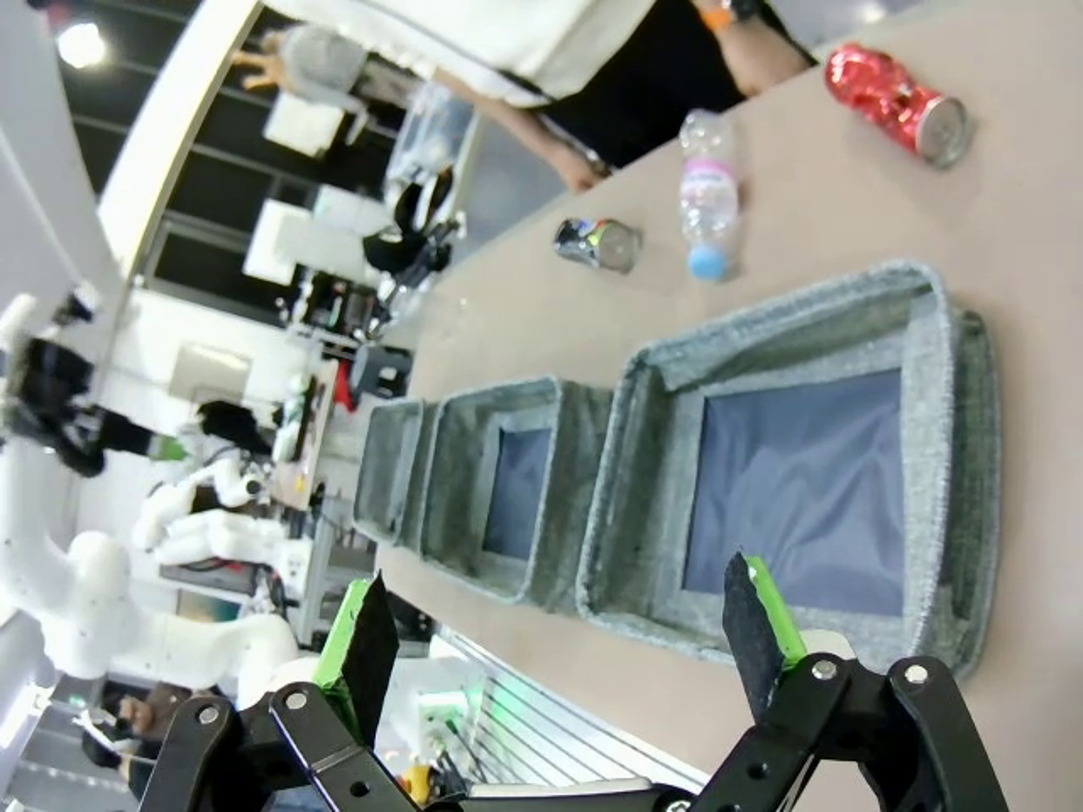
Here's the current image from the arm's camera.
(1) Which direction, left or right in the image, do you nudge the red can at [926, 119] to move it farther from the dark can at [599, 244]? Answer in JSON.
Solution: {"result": "right"}
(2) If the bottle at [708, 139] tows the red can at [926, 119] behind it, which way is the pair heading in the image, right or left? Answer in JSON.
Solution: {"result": "left"}
